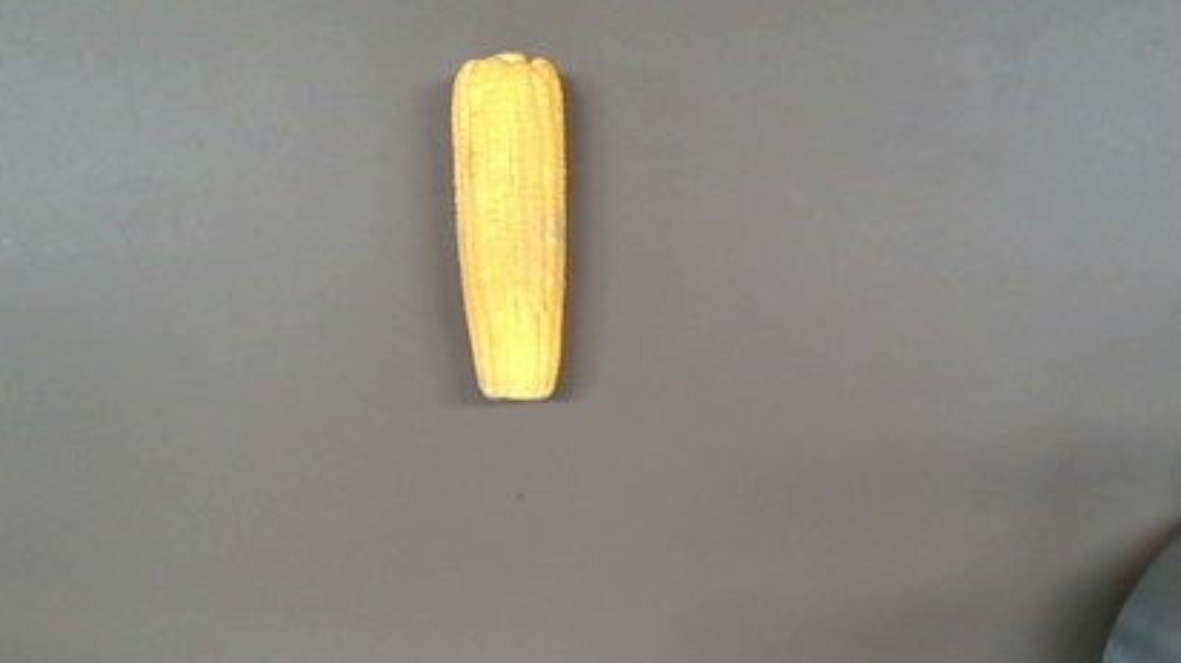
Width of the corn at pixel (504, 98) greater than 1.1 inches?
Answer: yes
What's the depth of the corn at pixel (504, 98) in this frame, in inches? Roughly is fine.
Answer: The corn at pixel (504, 98) sits about 19 inches away.
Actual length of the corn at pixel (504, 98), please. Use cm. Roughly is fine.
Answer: Somewhere around 15 centimetres.
